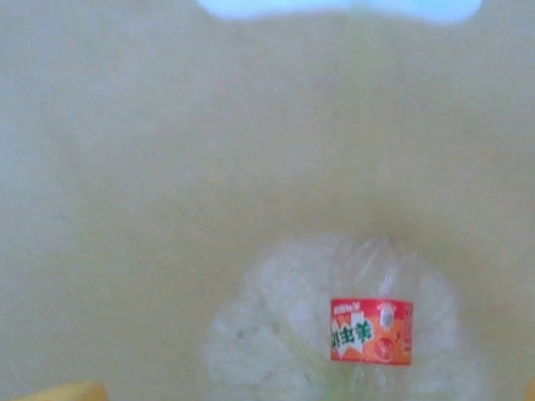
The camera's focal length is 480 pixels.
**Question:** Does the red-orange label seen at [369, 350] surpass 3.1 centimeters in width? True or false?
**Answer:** true

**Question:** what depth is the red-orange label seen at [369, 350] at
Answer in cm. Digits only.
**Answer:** 31

